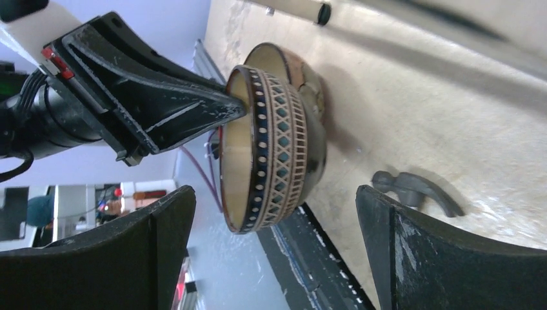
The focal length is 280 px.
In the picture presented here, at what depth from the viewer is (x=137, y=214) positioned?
10.0 centimetres

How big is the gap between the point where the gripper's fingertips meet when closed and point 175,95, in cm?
11.2

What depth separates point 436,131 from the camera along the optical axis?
0.194 meters

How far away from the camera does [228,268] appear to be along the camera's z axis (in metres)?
0.535

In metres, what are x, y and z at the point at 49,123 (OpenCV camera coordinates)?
(-0.180, -0.028, 0.216)

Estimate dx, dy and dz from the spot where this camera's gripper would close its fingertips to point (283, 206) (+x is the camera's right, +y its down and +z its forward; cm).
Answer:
(0.4, 1.2, 1.5)

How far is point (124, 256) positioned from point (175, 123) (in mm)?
158

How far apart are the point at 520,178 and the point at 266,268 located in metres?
0.323

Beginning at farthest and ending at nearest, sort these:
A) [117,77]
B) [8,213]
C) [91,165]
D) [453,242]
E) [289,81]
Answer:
[8,213]
[91,165]
[289,81]
[117,77]
[453,242]

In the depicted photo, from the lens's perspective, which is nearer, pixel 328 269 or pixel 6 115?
pixel 6 115

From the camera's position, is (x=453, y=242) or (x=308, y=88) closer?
(x=453, y=242)

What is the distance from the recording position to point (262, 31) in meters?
0.423

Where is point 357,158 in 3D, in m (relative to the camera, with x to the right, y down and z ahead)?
(0.072, -0.001, 0.258)

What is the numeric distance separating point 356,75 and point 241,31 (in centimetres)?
31.0

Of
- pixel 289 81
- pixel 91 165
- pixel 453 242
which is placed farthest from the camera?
pixel 91 165

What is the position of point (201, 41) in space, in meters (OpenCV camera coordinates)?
(-0.204, -0.313, 0.735)

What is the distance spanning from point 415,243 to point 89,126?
22.1cm

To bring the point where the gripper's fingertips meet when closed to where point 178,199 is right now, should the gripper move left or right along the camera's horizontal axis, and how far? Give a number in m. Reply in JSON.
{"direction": "left", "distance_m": 0.042}

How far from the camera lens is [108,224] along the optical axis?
9.0 cm

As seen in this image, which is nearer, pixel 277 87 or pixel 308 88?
pixel 277 87

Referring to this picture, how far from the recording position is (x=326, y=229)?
29.7 centimetres

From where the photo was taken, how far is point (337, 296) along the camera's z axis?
27.6cm

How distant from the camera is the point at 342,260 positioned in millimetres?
278

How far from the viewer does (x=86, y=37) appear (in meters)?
0.178

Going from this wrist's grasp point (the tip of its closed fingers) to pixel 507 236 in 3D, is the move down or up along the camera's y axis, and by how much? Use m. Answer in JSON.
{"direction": "down", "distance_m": 0.028}

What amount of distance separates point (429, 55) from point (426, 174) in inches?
3.35

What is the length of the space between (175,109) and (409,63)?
7.14 inches
